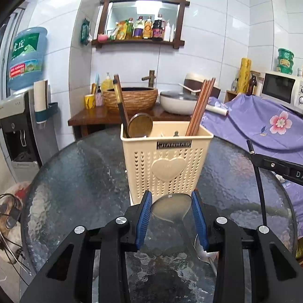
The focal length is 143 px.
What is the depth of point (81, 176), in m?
0.325
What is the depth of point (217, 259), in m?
0.187
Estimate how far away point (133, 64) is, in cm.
99.2
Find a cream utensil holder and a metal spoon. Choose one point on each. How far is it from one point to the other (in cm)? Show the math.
Cream utensil holder: at (167, 163), depth ≈ 22.1 cm
Metal spoon: at (170, 206), depth ≈ 28.6 cm
Difference across the image ≈ 9.4 cm
Depth difference = 28.6 - 22.1 = 6.5 cm
Straight-line distance = sqrt(difference across the image^2 + depth difference^2) = sqrt(9.4^2 + 6.5^2) = 11.4 cm
